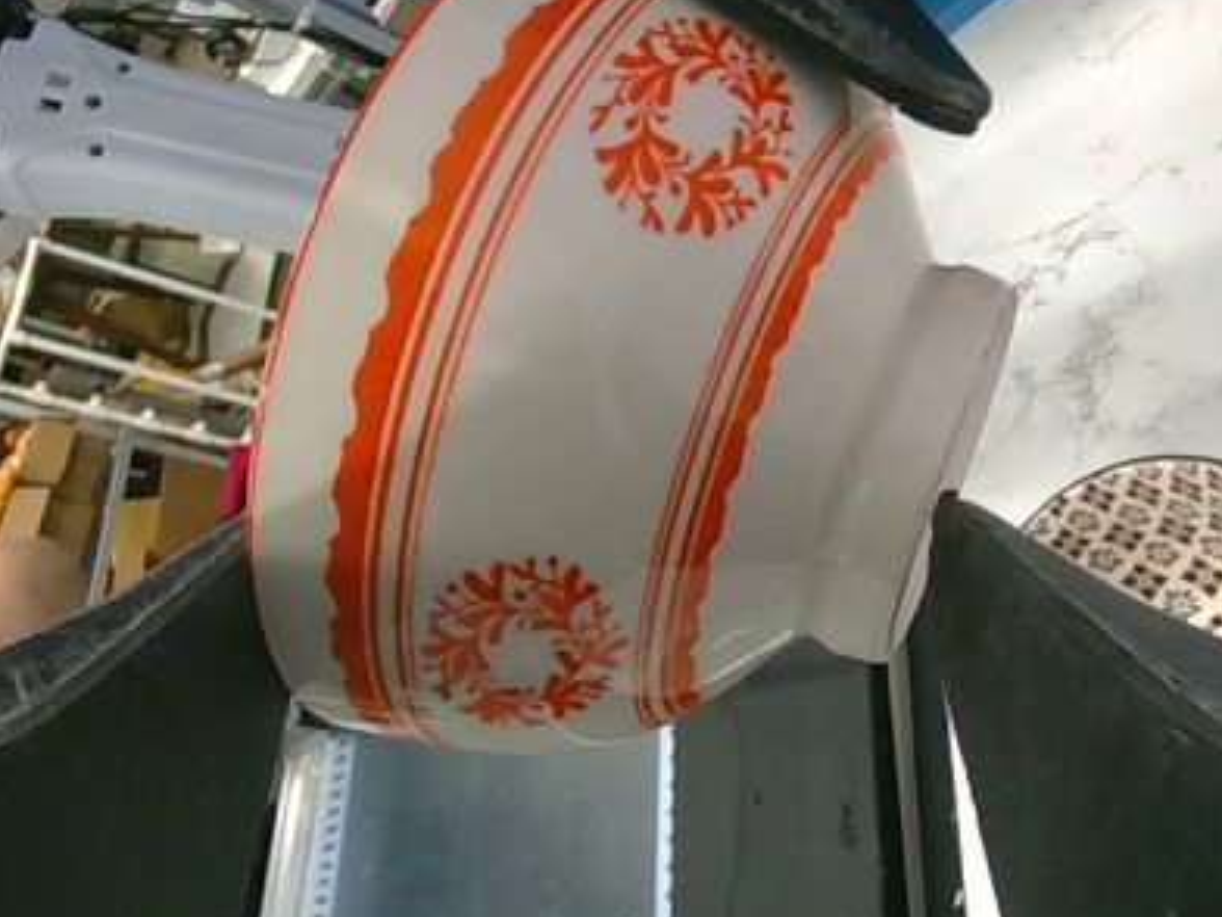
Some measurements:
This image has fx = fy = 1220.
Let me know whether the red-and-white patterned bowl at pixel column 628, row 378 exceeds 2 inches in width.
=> Yes
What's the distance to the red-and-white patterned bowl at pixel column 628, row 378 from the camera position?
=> Approximately 116 millimeters.
